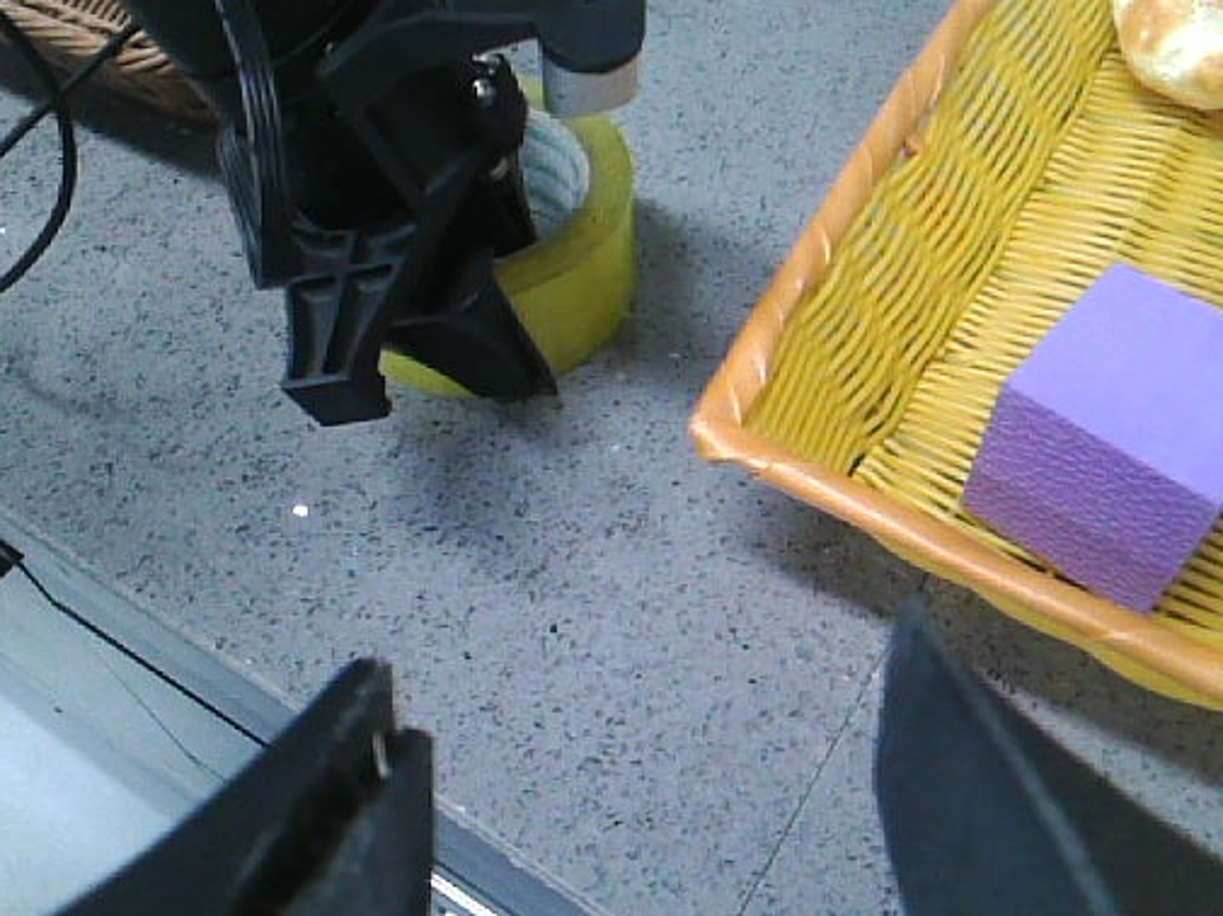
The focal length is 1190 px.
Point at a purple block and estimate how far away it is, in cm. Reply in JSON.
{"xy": [1127, 432], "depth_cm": 30.0}
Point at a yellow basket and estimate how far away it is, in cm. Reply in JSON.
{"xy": [1013, 170], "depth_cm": 42.9}
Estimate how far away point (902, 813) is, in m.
0.107
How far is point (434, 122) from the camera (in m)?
0.287
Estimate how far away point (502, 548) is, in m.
0.366
